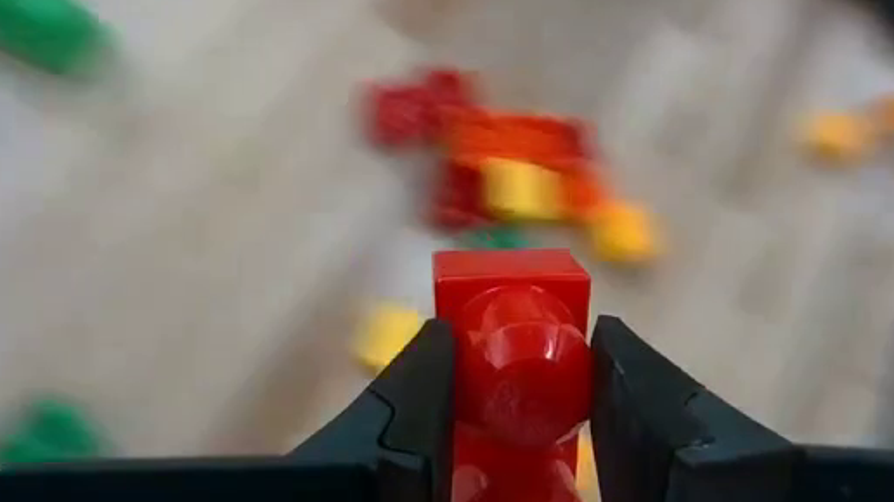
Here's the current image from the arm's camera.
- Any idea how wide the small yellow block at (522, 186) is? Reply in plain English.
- Something like 47 mm.
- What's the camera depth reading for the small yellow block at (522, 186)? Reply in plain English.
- The small yellow block at (522, 186) sits about 317 mm away.
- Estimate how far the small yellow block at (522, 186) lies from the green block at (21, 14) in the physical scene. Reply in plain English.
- They're about 250 mm apart.
